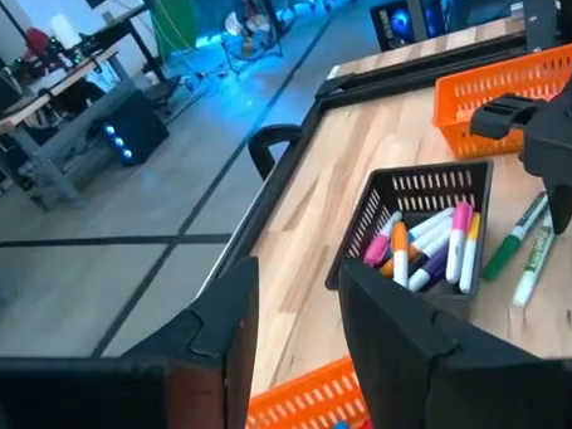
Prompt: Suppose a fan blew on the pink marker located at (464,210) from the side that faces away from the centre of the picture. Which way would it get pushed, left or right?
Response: Left

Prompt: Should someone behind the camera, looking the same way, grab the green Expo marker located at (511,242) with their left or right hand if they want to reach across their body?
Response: Left

